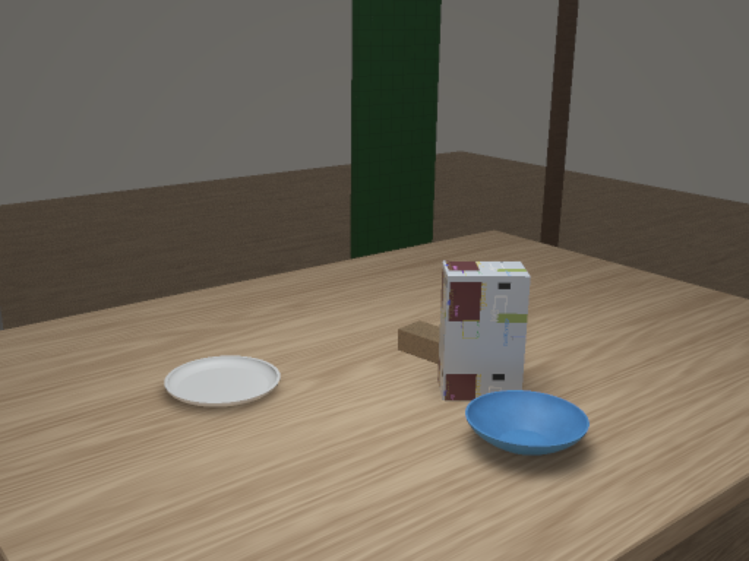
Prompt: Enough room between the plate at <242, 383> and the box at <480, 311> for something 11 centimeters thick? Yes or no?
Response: yes

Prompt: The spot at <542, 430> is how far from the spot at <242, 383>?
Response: ~35 centimeters

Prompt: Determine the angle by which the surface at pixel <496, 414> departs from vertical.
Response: ~54°

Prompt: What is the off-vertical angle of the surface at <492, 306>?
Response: ~0°

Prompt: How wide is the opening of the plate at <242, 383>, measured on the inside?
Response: ~12 centimeters

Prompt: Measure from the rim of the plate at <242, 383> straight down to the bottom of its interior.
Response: ~1 centimeter

